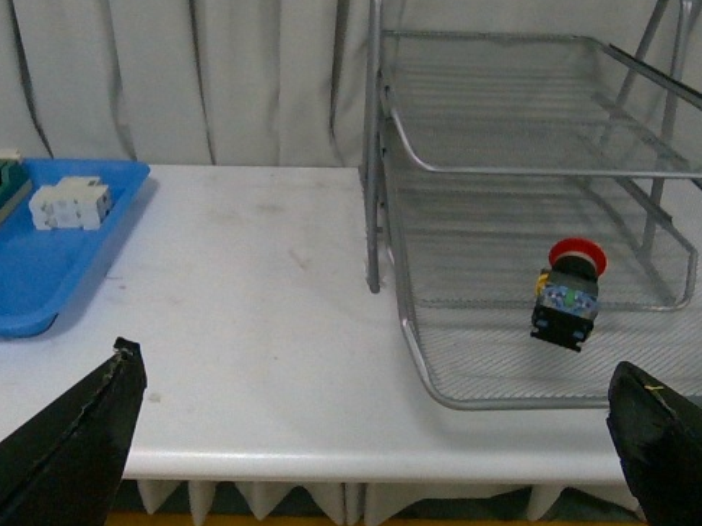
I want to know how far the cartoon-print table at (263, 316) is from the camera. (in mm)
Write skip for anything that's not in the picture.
skip
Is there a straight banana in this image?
No
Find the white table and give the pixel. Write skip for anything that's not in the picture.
(243, 299)
